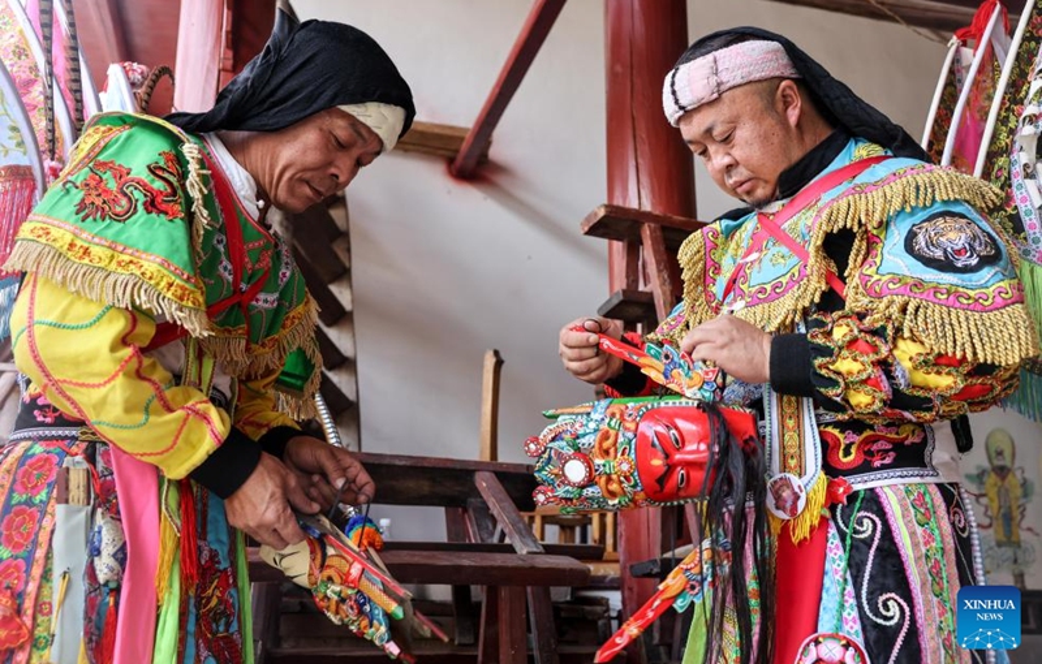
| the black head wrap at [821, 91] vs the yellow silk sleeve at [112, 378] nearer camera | the yellow silk sleeve |
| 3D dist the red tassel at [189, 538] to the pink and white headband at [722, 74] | 1.07 m |
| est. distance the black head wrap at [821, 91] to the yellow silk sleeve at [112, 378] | 1.18 m |
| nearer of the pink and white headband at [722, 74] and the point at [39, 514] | the point at [39, 514] |
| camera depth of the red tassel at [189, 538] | 1.95 m |
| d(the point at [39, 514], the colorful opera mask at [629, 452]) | 0.80 m |
